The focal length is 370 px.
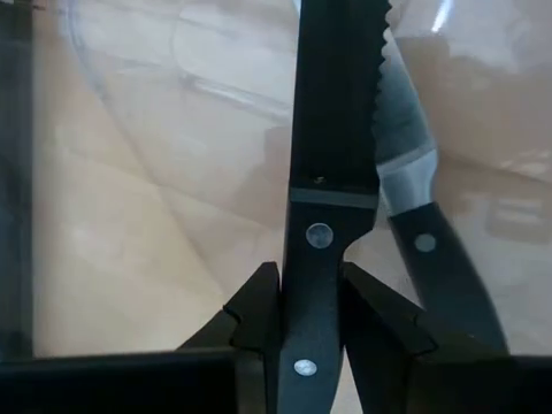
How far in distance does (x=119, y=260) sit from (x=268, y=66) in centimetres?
12.4

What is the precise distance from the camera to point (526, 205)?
0.120 metres

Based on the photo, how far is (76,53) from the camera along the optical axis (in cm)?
15.7

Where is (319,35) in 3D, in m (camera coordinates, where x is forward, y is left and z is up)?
(0.083, -0.010, 0.038)

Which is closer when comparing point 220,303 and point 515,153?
point 515,153

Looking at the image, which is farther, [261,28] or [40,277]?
[40,277]

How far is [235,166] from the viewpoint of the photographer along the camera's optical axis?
0.151 metres

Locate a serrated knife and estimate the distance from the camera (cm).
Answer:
(329, 161), 8.6 cm

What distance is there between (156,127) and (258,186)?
0.050 metres

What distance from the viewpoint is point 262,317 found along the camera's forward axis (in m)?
0.071

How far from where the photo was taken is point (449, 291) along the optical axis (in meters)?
0.118

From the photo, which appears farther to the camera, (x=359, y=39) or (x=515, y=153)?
(x=515, y=153)

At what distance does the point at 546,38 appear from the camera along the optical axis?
0.105m

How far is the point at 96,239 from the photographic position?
0.626 ft

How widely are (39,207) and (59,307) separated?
2.49 inches

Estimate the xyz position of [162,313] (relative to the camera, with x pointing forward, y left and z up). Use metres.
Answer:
(0.193, 0.059, -0.055)

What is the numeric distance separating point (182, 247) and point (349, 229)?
10.7cm

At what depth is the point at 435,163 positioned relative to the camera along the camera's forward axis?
0.374ft
